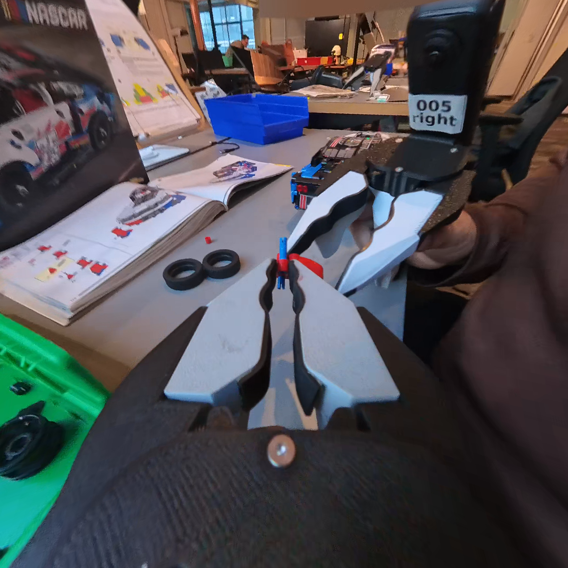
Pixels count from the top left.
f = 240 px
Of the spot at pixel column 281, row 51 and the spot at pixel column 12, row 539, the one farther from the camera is the spot at pixel column 281, row 51.
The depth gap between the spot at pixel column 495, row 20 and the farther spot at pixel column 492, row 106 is 130.1 inches.
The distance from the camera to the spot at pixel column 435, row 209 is 6.0 inches.
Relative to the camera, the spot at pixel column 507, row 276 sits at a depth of 7.4 inches.
